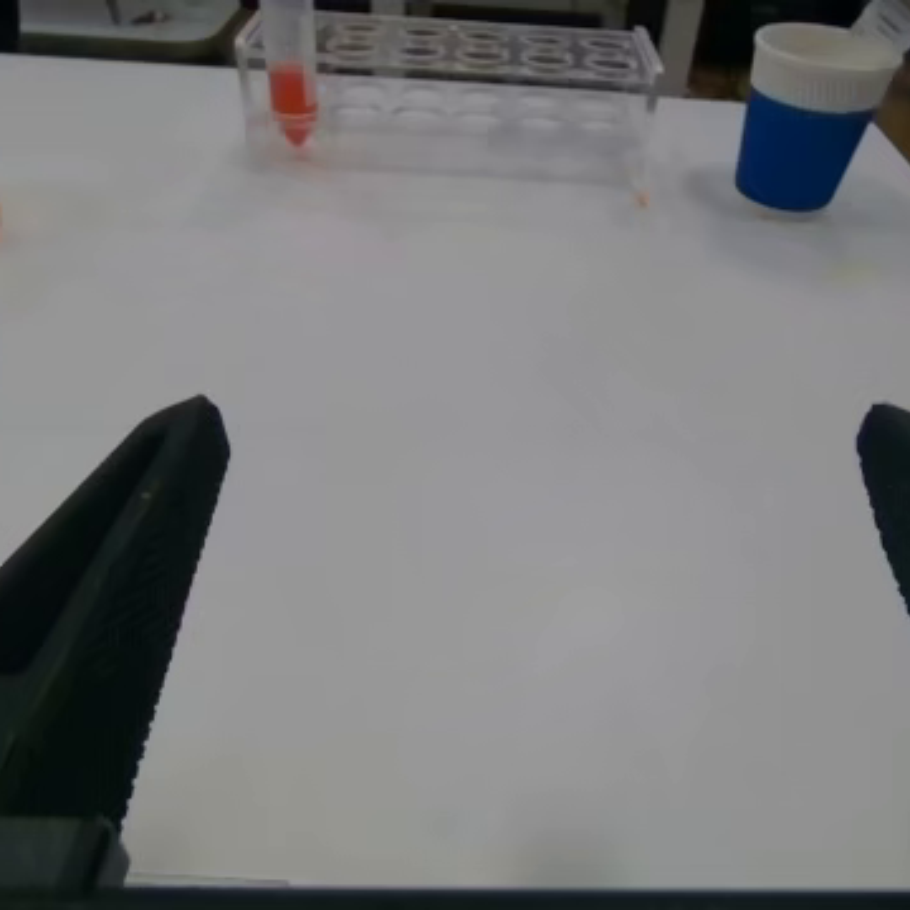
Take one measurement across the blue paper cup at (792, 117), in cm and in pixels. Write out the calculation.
Real size ≈ 6.6 cm
Endpoints: (745, 110), (865, 128)
Size in the image = sqrt((865 - 745)^2 + (128 - 110)^2) = 121 px
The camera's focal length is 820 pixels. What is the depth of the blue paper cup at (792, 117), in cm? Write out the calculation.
Distance from the camera = focal length * real size / size in the image = 820 * 6.6 / 121 = 44.7 cm
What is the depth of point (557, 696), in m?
0.26
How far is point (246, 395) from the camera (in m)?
0.35
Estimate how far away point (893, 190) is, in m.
0.53
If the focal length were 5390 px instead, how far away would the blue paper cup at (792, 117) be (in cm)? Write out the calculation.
Distance from the camera = focal length * real size / size in the image = 5390 * 6.6 / 121 = 294.0 cm
